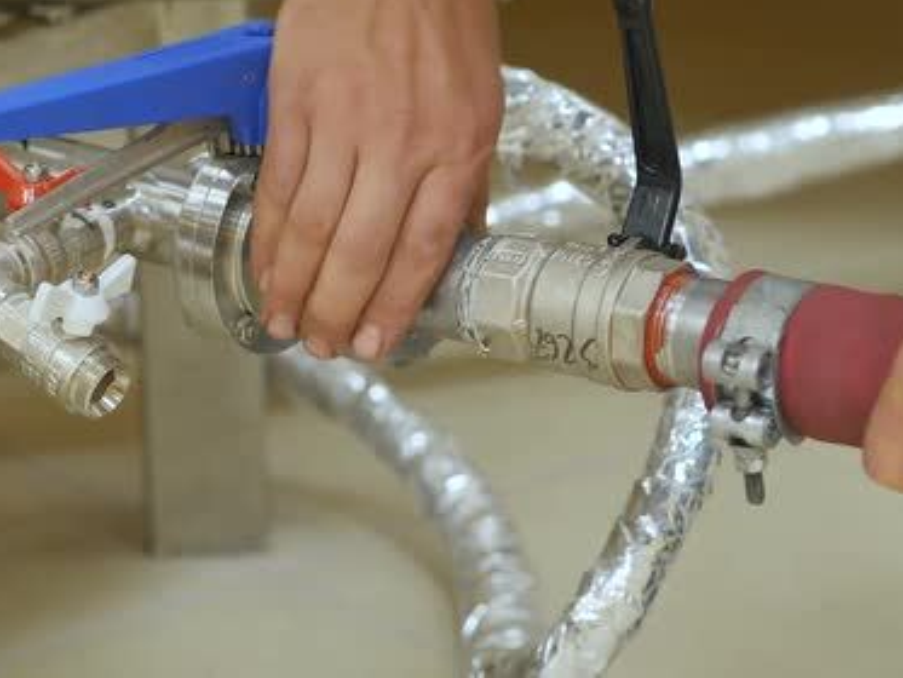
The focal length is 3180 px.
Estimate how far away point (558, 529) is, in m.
1.998
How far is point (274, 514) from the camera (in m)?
2.035
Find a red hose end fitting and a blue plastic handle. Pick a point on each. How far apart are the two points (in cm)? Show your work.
Red hose end fitting: pixel (720, 323), depth ≈ 131.9 cm
Blue plastic handle: pixel (131, 93), depth ≈ 137.4 cm
Difference in the image plane ≈ 26.8 cm
Depth difference = 137.4 - 131.9 = 5.5 cm
Total distance = √(difference in the image plane² + depth difference²) = √(26.8² + 5.5²) = 27.4 cm
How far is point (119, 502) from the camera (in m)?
2.047
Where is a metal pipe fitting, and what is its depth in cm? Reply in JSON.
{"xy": [553, 306], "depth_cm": 135.9}
